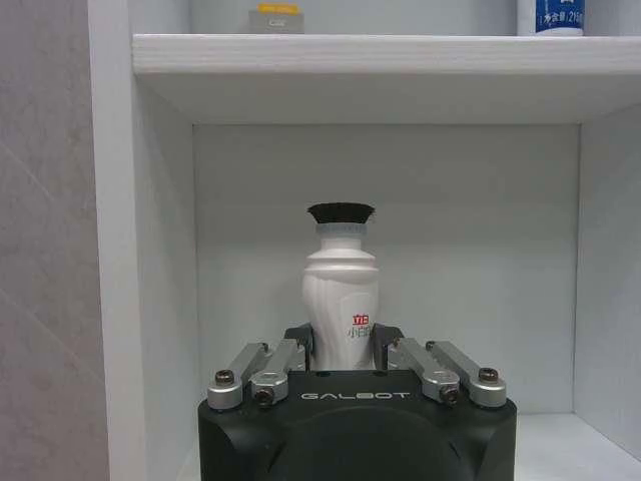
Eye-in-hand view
Operator: Locate a white bottle with one point.
Robot: (x=341, y=297)
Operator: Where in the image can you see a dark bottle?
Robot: not in this picture
